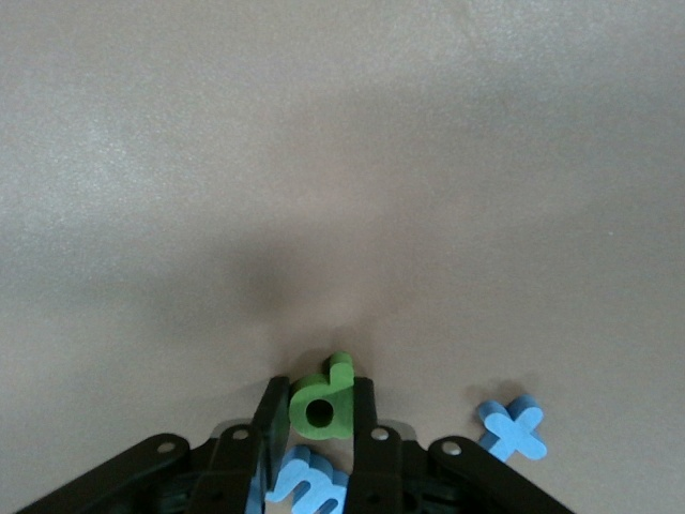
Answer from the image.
Input: From the camera, how far is point column 84, row 280? Tell me briefly.
Output: Point column 84, row 280 has a depth from the camera of 0.144 m.
Input: From the camera, how far is point column 134, row 155? Tell me briefly.
Output: Point column 134, row 155 has a depth from the camera of 0.133 m.
Input: From the camera, how far is point column 591, row 362? Tell me briefly.
Output: Point column 591, row 362 has a depth from the camera of 0.156 m.
Input: From the camera, how far is point column 78, row 251? Tell me briefly.
Output: Point column 78, row 251 has a depth from the camera of 0.141 m.
Input: From the camera, how far is point column 275, row 67? Tell me briefly.
Output: Point column 275, row 67 has a depth from the camera of 0.126 m.
